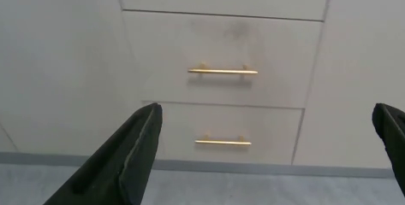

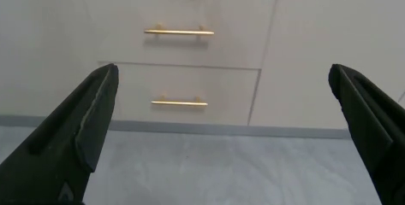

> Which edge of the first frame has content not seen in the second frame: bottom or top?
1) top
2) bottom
1
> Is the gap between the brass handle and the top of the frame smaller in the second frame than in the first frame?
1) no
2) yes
2
